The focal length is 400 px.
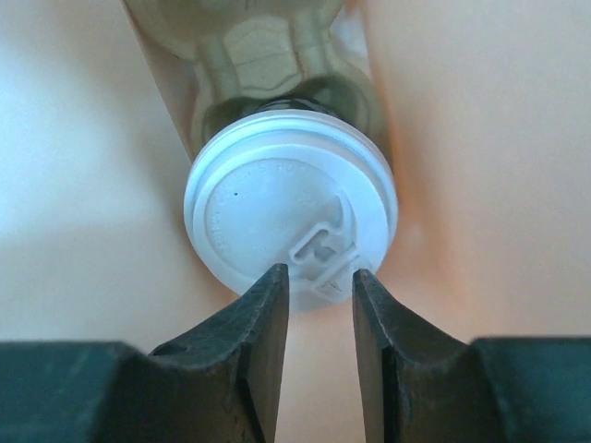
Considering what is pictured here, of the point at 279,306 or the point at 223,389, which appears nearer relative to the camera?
the point at 223,389

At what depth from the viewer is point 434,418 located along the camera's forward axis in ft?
0.16

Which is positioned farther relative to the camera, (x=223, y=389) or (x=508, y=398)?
(x=223, y=389)

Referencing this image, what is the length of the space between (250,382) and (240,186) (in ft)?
0.27

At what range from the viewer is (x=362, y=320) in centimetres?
10.5

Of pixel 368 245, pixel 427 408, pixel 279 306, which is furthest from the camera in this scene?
pixel 368 245

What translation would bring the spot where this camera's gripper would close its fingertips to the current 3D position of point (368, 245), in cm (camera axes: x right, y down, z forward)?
(1.9, -1.1, 0.1)

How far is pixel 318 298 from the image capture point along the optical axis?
0.16 metres

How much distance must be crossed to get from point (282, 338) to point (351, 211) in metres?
0.05

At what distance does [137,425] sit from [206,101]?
183mm

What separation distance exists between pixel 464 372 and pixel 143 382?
1.23 inches

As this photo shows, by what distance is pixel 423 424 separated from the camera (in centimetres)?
5.3

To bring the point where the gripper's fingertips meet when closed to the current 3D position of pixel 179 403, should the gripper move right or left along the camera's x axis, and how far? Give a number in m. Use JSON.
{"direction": "left", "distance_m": 0.023}

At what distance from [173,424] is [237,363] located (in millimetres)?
21

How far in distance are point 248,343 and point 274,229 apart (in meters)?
0.07

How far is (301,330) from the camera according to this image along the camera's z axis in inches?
7.06

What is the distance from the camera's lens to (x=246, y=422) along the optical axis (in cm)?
7.1

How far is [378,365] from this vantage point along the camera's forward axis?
7.6 cm

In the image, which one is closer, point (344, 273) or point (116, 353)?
point (116, 353)

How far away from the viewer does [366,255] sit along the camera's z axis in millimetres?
151

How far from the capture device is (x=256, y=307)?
0.10 meters

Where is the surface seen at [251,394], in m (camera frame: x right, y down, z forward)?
(-0.008, 0.032, 0.074)

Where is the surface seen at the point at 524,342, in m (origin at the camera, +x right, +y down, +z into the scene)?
(0.020, 0.011, 0.033)

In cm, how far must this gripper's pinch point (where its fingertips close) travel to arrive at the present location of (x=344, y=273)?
1.2

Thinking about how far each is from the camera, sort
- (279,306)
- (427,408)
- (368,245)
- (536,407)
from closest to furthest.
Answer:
1. (536,407)
2. (427,408)
3. (279,306)
4. (368,245)

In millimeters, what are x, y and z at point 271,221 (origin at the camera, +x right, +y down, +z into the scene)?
(-8, 0, 148)
